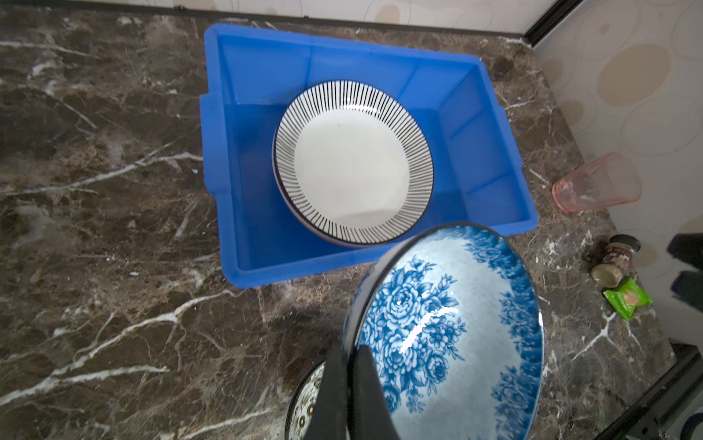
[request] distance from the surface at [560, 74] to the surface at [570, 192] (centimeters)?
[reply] Around 35.1 cm, point to point.
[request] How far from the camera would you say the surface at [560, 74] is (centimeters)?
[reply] It's about 61.0 cm away.
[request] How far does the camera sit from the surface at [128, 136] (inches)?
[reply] Close to 11.3 in.
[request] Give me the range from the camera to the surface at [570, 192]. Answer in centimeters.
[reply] Roughly 45.0 cm.
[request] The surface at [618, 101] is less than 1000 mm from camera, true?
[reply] Yes
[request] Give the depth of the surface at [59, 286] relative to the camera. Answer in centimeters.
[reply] Estimated at 23.6 cm.
